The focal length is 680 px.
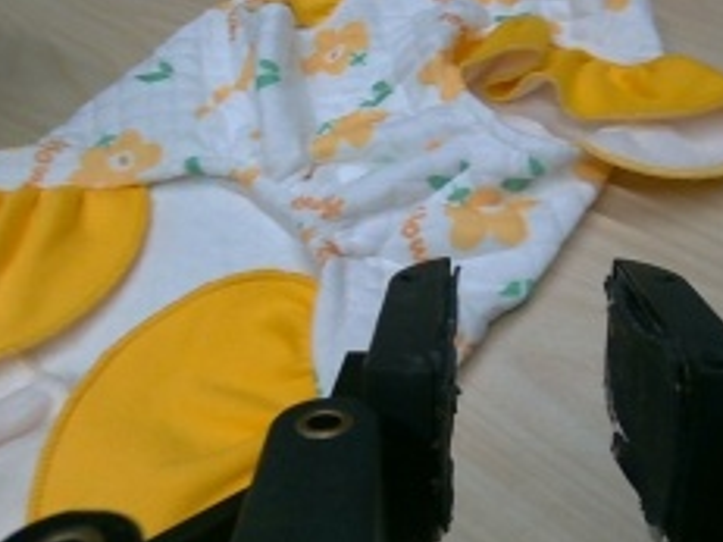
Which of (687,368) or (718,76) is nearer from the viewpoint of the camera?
(687,368)

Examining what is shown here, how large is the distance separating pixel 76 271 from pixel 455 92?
138mm

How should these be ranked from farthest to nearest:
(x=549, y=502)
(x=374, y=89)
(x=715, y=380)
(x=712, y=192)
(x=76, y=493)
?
(x=374, y=89) → (x=712, y=192) → (x=76, y=493) → (x=549, y=502) → (x=715, y=380)

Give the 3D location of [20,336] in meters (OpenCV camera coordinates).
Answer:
(-0.100, 0.020, 0.221)

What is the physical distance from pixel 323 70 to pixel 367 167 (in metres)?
0.07

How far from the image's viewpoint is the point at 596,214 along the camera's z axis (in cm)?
21.0

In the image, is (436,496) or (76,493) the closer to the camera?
(436,496)

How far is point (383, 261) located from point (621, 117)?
9.1 cm

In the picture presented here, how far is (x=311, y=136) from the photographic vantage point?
0.823ft

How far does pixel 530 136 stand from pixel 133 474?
151 millimetres

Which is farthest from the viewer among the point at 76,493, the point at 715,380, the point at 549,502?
the point at 76,493

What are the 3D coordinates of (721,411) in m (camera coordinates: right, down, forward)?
(0.037, 0.015, 0.065)

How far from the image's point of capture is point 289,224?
0.23m

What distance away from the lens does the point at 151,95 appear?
277 millimetres

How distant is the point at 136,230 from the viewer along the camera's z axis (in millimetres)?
241

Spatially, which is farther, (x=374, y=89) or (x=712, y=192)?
(x=374, y=89)

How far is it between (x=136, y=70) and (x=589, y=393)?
0.22 m

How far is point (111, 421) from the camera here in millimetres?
194

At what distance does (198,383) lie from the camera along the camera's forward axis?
0.639 feet

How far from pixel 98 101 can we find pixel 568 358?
8.12 inches

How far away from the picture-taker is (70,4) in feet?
1.16

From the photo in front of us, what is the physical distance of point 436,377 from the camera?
0.07m

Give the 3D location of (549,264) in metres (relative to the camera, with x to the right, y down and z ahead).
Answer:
(0.058, -0.002, 0.202)
